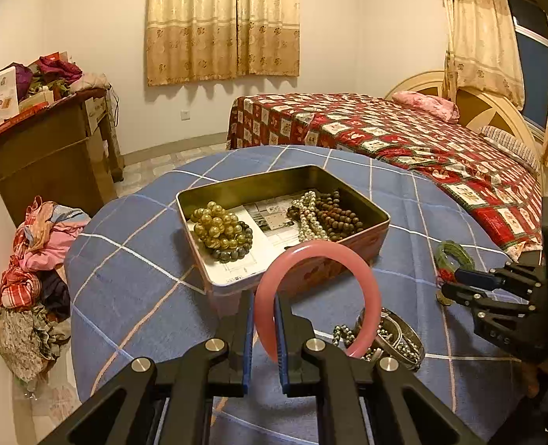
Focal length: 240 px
- Pixel (223, 136) vs pixel (323, 110), which is nearer the lens?
- pixel (323, 110)
- Pixel (214, 62) vs pixel (376, 76), which is nearer the lens?
- pixel (214, 62)
- Pixel (194, 147) vs pixel (65, 253), which is nearer the lens?
- pixel (65, 253)
- Give me the depth of pixel (294, 226). Use meters.
- 0.30 meters
- Now find how far pixel (223, 136) is from pixel (194, 147). Use meters.
- 0.32 meters
